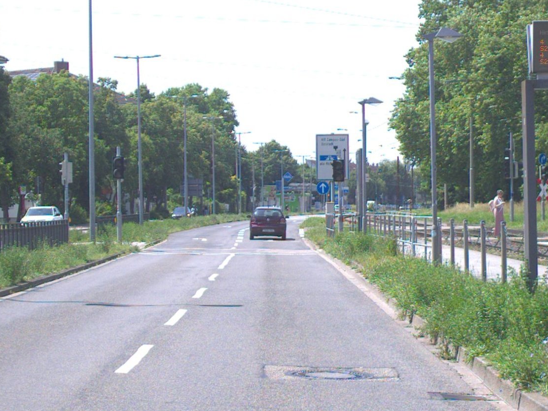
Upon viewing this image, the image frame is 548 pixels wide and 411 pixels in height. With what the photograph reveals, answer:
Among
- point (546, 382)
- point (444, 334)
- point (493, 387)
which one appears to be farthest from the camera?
point (444, 334)

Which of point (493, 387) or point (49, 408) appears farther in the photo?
point (493, 387)

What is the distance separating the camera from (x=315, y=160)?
77345 millimetres

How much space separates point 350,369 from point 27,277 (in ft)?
45.8

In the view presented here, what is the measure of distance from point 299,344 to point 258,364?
2747 millimetres

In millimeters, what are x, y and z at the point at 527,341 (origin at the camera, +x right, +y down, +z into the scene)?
(2234, 1184, 14860)

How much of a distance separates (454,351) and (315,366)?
4.55ft

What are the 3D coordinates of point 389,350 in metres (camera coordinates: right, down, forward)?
(1.26, 1.58, 18.46)

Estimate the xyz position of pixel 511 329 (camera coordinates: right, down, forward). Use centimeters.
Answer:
(222, 115, 1579)

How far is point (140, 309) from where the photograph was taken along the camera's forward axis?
83.7 feet

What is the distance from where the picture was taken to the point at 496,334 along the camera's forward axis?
15775 mm

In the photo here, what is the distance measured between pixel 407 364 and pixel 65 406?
4728 millimetres

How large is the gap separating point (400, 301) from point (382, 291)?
15.4 feet

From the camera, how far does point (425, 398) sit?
1403 cm

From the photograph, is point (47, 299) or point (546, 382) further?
point (47, 299)

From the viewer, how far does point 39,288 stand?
1167 inches

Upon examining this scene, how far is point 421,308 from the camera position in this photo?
22.6m

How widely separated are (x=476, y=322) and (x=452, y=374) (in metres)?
0.77

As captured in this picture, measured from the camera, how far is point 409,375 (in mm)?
15875

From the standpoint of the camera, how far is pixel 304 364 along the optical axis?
1685 centimetres

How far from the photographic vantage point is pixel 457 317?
60.4 ft

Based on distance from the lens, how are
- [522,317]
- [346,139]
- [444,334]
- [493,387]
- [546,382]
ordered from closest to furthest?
[546,382], [493,387], [522,317], [444,334], [346,139]

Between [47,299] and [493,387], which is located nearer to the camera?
[493,387]
